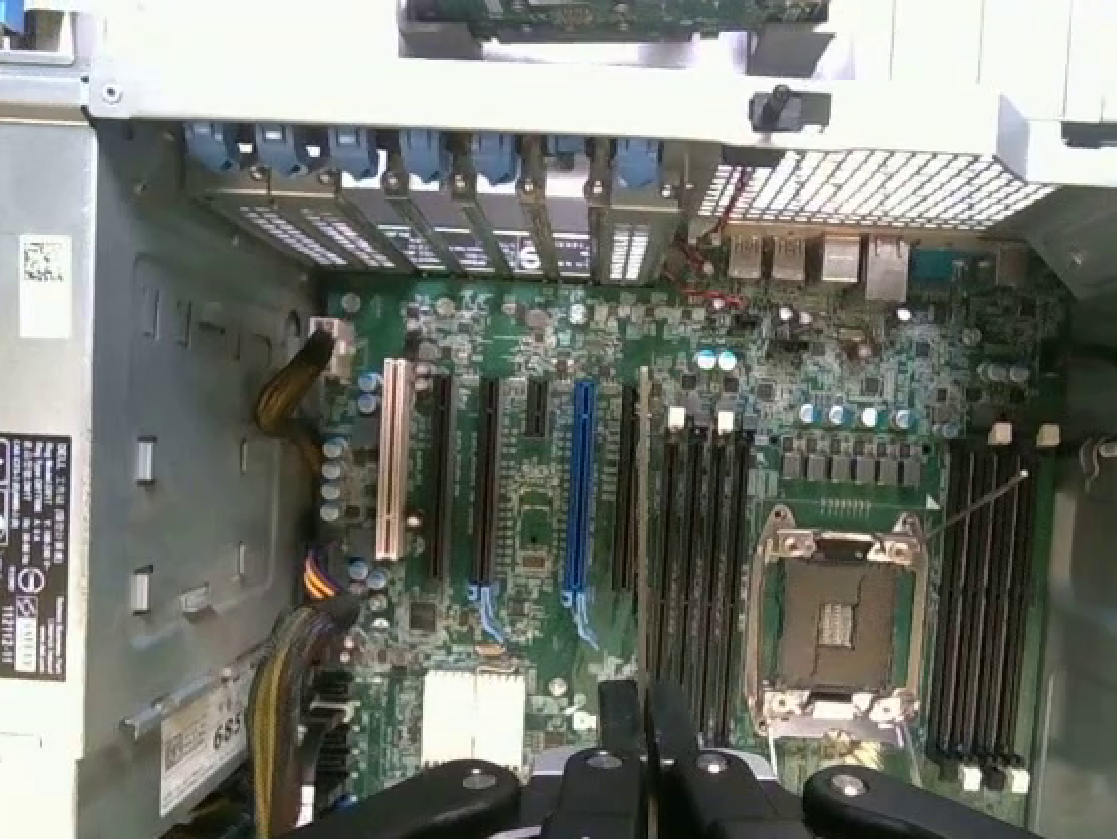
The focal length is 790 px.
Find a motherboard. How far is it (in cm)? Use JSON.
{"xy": [762, 496], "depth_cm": 34.1}
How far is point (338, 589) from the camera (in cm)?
30.5
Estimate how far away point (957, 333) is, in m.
0.336
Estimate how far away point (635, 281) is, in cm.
32.6
